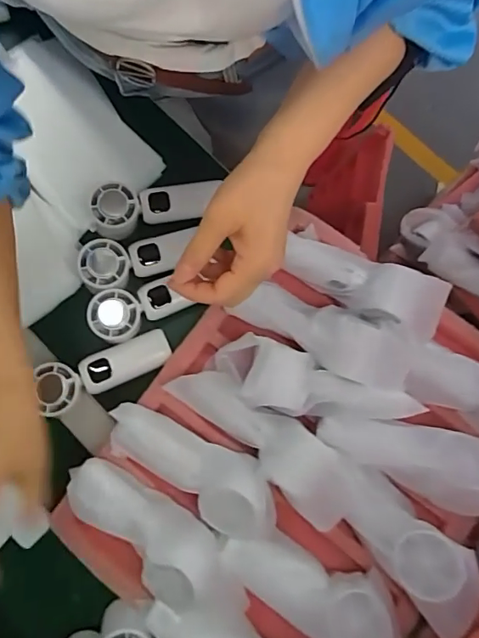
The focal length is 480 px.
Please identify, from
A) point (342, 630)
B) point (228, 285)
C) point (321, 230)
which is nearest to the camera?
point (228, 285)

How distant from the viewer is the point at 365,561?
1.623 feet

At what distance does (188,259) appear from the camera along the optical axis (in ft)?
1.17

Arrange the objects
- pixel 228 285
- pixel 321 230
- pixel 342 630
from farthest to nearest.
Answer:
pixel 321 230
pixel 342 630
pixel 228 285

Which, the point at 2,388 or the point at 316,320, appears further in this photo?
the point at 316,320

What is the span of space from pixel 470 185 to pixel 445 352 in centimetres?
40.4

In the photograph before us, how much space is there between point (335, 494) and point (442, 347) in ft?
0.63

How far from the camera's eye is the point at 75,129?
1.846ft

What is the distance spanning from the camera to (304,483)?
46.3 centimetres

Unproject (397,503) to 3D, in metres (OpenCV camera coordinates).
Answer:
(0.147, 0.171, 0.480)

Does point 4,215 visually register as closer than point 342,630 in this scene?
Yes

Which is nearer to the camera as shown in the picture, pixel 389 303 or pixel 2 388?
pixel 2 388

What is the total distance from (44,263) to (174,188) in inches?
6.82

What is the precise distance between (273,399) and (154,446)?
12.5cm

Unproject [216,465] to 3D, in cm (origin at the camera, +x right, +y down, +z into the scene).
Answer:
(-2.3, 13.6, 46.6)

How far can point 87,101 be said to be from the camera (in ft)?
1.87

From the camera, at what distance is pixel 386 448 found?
0.48 metres

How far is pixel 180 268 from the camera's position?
359 mm

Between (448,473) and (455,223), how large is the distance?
0.42m

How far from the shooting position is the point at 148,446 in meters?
0.47

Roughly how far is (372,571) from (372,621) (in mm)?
41

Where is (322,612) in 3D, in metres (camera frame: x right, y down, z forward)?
(0.072, 0.261, 0.457)

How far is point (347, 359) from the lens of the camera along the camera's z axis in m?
0.48
